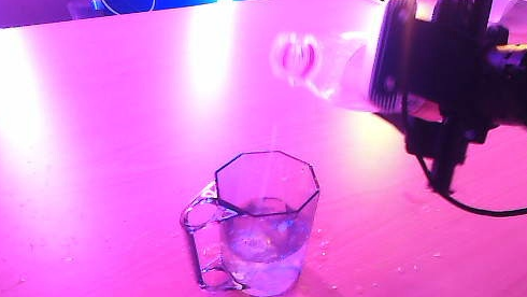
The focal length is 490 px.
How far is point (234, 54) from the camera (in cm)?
78.5
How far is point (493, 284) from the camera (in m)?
0.451
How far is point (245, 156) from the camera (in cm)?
40.0
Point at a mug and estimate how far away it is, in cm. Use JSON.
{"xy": [256, 234], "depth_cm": 36.3}
